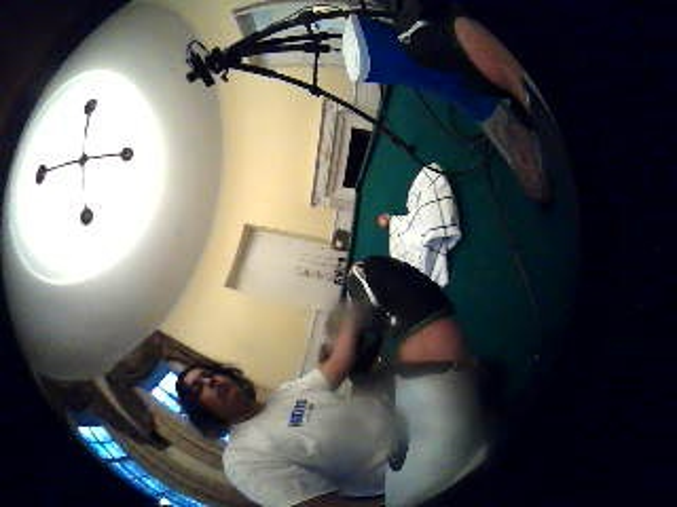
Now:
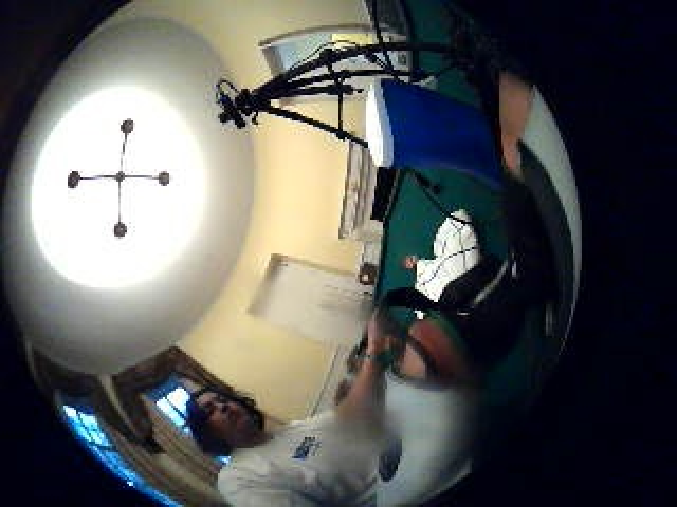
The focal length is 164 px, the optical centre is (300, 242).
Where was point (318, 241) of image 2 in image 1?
[290, 209]
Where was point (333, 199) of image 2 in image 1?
[304, 166]
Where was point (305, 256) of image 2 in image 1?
[278, 225]
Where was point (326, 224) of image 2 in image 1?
[298, 191]
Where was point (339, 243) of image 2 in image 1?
[311, 210]
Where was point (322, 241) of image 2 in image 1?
[294, 209]
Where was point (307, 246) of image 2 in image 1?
[280, 214]
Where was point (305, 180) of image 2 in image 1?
[276, 147]
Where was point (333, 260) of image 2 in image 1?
[306, 228]
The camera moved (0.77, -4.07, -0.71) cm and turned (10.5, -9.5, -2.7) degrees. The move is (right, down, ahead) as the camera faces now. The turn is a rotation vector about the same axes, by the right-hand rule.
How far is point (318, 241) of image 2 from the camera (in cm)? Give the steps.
Match in image 1: (290, 209)
Lens distortion: small
With the camera's turn undone = (290, 209) rotated by (-10.5, 9.5, 2.7) degrees = (318, 240)
Parallax in y = 240 - 241 = -1 px, too small to triangulate
Depth ≈ 360.6 cm
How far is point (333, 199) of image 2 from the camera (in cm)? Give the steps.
Match in image 1: (304, 166)
Lens distortion: small
With the camera's turn undone = (304, 166) rotated by (-10.5, 9.5, 2.7) degrees = (333, 200)
Parallax in y = 200 - 199 = 1 px, too small to triangulate
Depth ≈ 336.8 cm
